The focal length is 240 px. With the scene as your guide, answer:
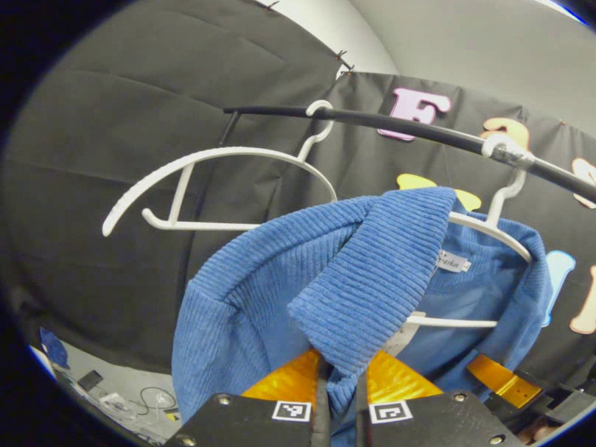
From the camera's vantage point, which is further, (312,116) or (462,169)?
(462,169)

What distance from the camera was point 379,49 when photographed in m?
1.58

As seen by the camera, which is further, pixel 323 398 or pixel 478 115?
pixel 478 115

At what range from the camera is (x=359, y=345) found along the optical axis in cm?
9.4

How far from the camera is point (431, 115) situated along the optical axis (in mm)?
813

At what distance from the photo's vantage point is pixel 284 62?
88.0 cm

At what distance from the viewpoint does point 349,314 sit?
0.330ft

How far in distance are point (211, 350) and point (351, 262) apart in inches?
4.71

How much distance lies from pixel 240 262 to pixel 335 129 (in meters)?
1.02

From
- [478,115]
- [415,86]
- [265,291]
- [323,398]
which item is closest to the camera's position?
[323,398]

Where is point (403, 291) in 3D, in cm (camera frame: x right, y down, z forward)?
(5.1, 3.9, 10.3)

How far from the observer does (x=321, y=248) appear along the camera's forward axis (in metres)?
0.14

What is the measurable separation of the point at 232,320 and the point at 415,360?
0.639ft

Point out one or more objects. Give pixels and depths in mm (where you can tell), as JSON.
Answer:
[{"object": "black rail", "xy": [424, 132], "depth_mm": 193}, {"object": "empty white hanger", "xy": [211, 184]}, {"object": "blue corduroy jacket", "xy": [277, 288], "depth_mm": 147}]

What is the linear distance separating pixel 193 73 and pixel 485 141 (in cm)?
94.5

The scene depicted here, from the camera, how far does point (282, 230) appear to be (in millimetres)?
140

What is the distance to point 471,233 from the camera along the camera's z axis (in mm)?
174

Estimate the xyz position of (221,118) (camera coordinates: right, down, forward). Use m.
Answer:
(-0.318, -0.463, 0.807)
